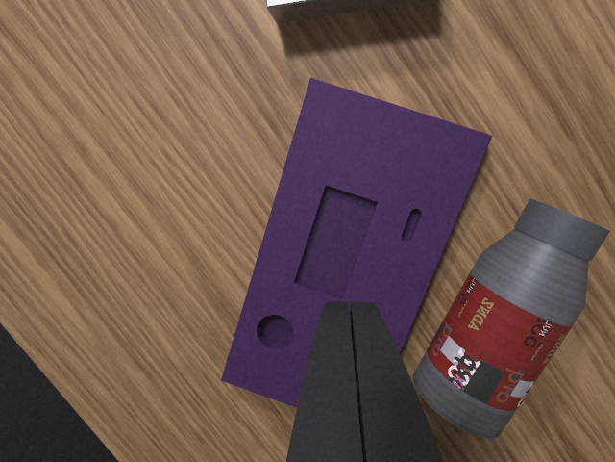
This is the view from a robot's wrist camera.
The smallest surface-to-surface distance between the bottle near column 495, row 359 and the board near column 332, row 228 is 9 mm.
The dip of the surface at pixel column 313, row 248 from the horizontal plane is 0 degrees.
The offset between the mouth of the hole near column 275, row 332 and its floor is 8 mm.
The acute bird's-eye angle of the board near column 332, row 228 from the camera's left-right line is 72 degrees.
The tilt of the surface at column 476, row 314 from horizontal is 56 degrees.
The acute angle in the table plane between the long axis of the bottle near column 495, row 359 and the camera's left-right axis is 67 degrees.
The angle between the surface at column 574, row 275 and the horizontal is 29 degrees.
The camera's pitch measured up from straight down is 14 degrees.
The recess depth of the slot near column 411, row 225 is 5 mm.
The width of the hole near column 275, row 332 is 19 mm.
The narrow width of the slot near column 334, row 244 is 25 mm.
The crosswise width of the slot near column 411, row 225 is 5 mm.
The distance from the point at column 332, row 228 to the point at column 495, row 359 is 86 mm.
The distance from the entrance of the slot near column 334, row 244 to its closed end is 4 mm.
